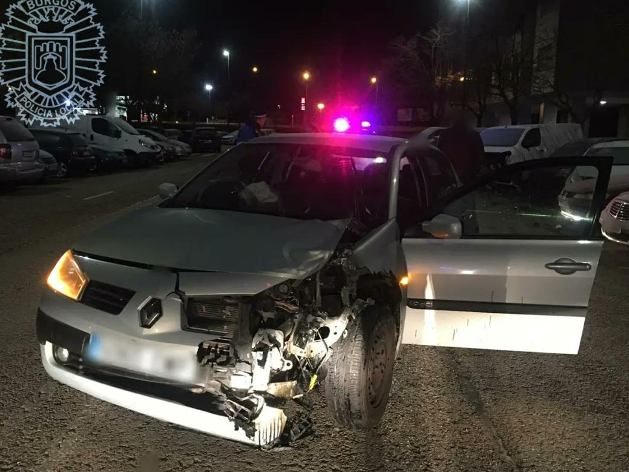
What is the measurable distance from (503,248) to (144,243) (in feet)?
7.03

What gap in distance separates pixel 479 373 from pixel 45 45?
1202 inches

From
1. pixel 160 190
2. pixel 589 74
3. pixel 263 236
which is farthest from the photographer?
pixel 589 74

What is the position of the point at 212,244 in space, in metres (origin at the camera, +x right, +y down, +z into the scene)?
(-0.55, 0.05, 3.30)

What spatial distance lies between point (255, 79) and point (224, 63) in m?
5.14

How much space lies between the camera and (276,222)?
3.84 metres

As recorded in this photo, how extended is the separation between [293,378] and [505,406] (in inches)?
63.7

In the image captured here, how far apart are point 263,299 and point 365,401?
0.75 meters

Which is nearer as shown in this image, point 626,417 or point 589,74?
point 626,417

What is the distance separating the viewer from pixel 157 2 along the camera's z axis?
46151 millimetres

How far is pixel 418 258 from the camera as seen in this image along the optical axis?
12.6 feet

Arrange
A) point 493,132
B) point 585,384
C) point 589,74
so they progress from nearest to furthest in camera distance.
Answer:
point 585,384 < point 493,132 < point 589,74

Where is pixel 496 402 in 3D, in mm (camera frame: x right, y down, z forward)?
(1135, 1038, 3844)

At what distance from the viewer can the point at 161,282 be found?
2.97m

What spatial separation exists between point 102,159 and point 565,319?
60.0 feet

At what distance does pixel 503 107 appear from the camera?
38890mm

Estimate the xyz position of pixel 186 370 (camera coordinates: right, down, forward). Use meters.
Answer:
(-0.58, 0.61, 2.82)

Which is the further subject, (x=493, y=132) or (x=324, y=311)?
(x=493, y=132)

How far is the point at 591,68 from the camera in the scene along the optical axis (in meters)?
27.5

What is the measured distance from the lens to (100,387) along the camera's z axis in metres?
2.98

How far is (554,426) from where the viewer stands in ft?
11.7

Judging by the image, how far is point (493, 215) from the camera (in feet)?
16.3

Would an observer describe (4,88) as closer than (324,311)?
No
